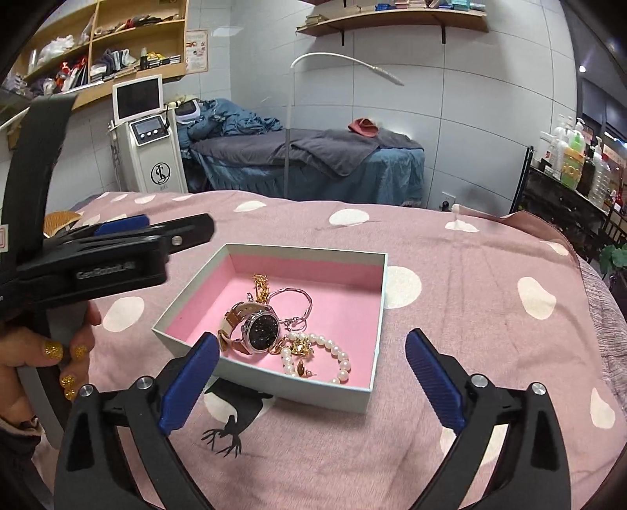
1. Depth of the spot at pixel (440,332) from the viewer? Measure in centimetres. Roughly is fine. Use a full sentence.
In camera coordinates, the spot at pixel (440,332) has a depth of 20 centimetres.
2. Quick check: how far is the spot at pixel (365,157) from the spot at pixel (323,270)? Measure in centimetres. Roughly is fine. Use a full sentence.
In the real scene, the spot at pixel (365,157) and the spot at pixel (323,270) are separated by 64 centimetres, point to point.
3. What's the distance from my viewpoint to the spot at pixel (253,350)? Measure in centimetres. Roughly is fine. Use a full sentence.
Relative to the camera, the spot at pixel (253,350) sits at a depth of 20 centimetres.
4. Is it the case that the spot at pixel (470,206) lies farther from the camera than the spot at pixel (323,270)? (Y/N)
Y
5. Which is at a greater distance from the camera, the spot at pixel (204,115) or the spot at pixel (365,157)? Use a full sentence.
Ranking the spot at pixel (204,115) and the spot at pixel (365,157) by depth, the farther comes out as the spot at pixel (204,115).
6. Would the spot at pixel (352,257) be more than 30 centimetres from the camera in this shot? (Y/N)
N
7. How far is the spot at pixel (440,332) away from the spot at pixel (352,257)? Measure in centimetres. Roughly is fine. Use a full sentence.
In the real scene, the spot at pixel (440,332) and the spot at pixel (352,257) are separated by 12 centimetres, point to point.
